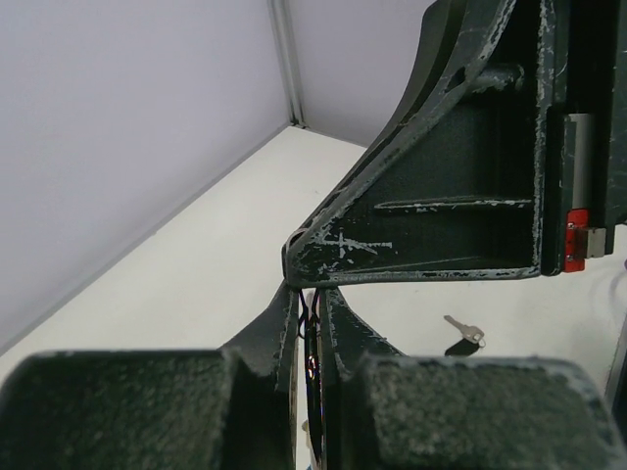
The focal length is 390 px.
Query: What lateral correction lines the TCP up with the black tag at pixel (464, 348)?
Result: 7.4in right
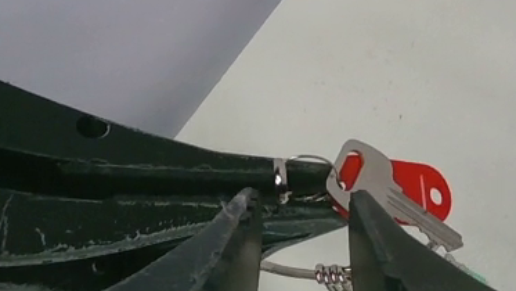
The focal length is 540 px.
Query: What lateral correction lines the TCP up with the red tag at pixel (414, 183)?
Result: 1.4in right
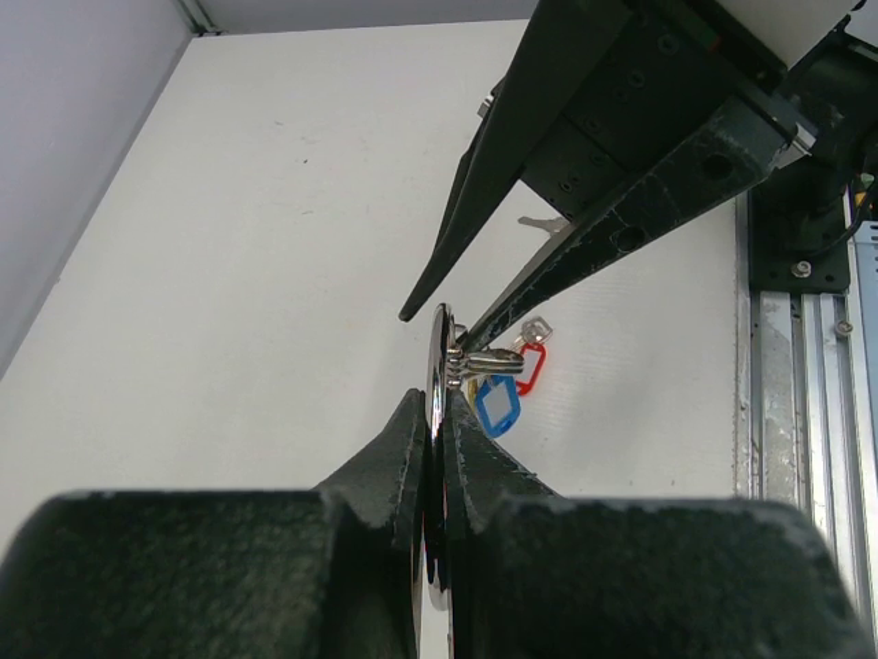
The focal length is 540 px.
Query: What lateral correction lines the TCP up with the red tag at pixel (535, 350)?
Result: 3.0in right
